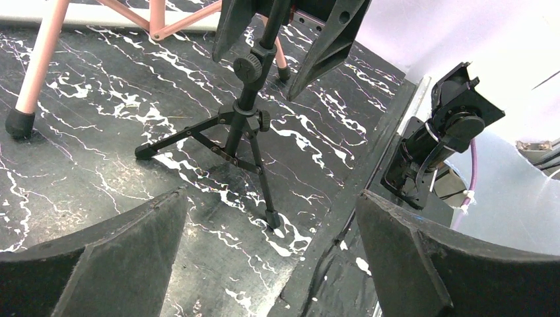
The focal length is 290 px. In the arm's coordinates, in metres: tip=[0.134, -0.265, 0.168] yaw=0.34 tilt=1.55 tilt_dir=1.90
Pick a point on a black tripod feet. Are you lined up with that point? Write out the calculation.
Black tripod feet: pixel (20, 120)
Where the gripper would land, going straight down: (217, 278)
Gap right in the picture ≈ -0.208 m
Gap up in the picture ≈ 0.118 m
Picture right, in the arm's axes = (cos(yaw), sin(yaw)) = (cos(0.34), sin(0.34)) = (0.943, 0.333)
Picture up, in the arm's axes = (-sin(yaw), cos(yaw)) = (-0.333, 0.943)
Move = gap right × picture right + gap up × picture up = -0.208 × (0.943, 0.333) + 0.118 × (-0.333, 0.943) = (-0.235, 0.042) m
Target = tip + move = (0.134, -0.265) + (-0.235, 0.042) = (-0.101, -0.223) m
Distance to move = √((-0.235)² + 0.042²) = 0.239 m
Lined up (within 0.02 m)? 0.239 ≥ 0.02, so no
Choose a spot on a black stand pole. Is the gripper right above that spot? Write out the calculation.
Black stand pole: pixel (247, 119)
Where the gripper would land, going straight down: (217, 278)
Gap right in the picture ≈ -0.002 m
Gap up in the picture ≈ 0.121 m
Picture right, in the arm's axes = (cos(yaw), sin(yaw)) = (cos(0.34), sin(0.34)) = (0.943, 0.333)
Picture up, in the arm's axes = (-sin(yaw), cos(yaw)) = (-0.333, 0.943)
Move = gap right × picture right + gap up × picture up = -0.002 × (0.943, 0.333) + 0.121 × (-0.333, 0.943) = (-0.042, 0.113) m
Target = tip + move = (0.134, -0.265) + (-0.042, 0.113) = (0.092, -0.152) m
Distance to move = √((-0.042)² + 0.113²) = 0.121 m
Lined up (within 0.02 m)? 0.121 ≥ 0.02, so no
